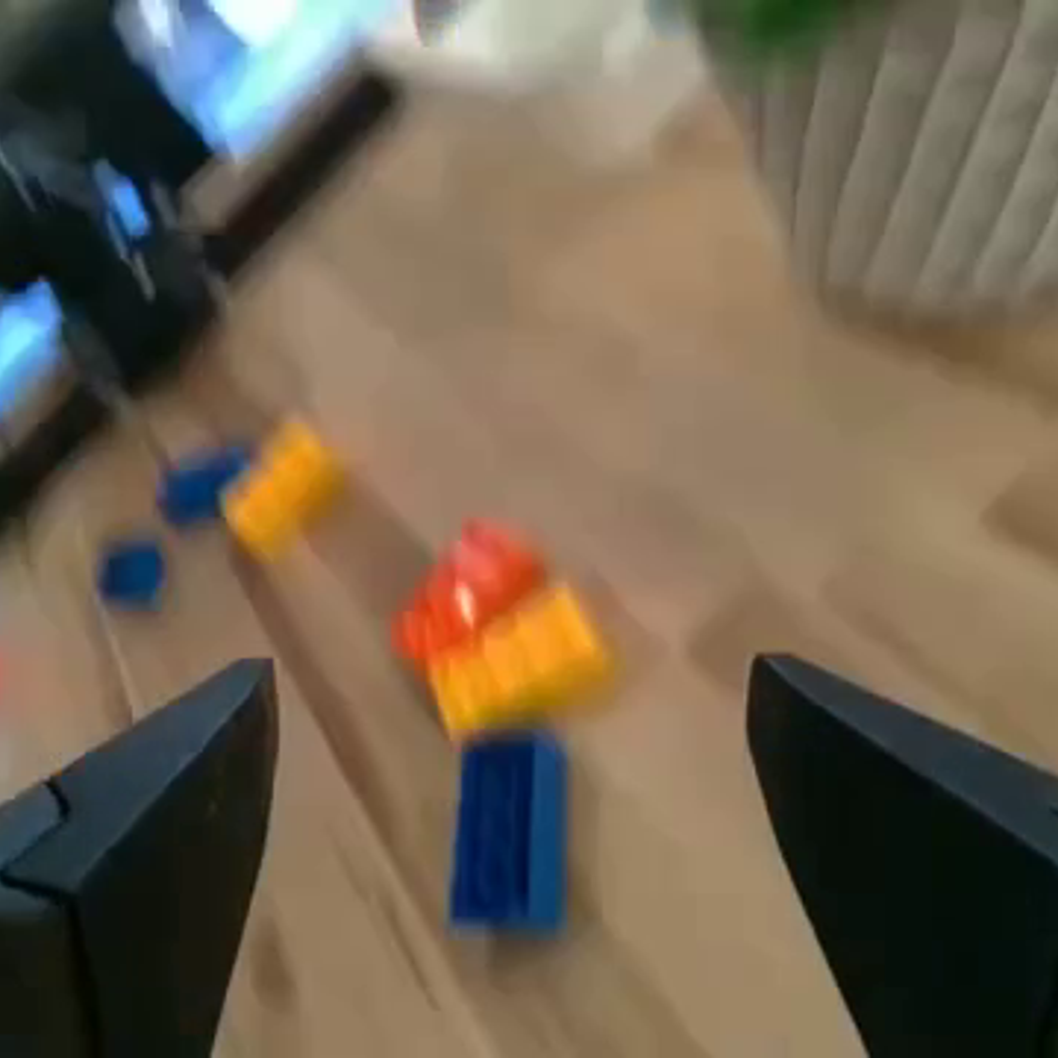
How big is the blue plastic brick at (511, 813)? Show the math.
Actual span: about 6.3 cm
Endpoints: (505, 926), (516, 732)
Apparent span = sqrt((516 - 505)^2 + (926 - 732)^2) = 194 px
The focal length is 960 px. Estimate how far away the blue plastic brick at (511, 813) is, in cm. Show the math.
Depth = focal length * actual span / apparent span = 960 * 6.3 / 194 = 31.2 cm
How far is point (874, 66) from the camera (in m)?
0.254
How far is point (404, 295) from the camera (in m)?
0.549
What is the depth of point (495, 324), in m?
0.486
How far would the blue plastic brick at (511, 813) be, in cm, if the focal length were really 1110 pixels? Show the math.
Depth = focal length * actual span / apparent span = 1110 * 6.3 / 194 = 36.0 cm
